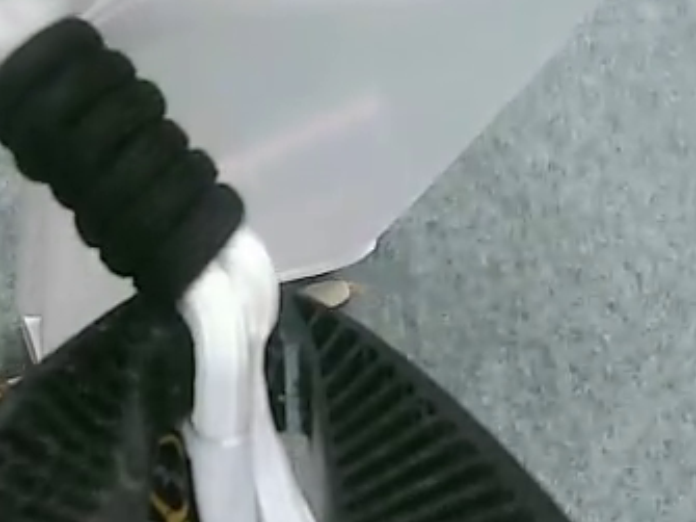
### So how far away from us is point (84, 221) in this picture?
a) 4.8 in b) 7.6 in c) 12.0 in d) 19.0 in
a) 4.8 in

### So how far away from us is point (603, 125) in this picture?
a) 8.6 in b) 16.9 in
b) 16.9 in

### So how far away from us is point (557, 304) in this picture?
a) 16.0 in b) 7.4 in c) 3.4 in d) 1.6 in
a) 16.0 in

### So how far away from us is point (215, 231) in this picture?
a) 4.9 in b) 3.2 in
a) 4.9 in

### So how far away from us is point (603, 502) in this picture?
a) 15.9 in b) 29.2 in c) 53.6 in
a) 15.9 in

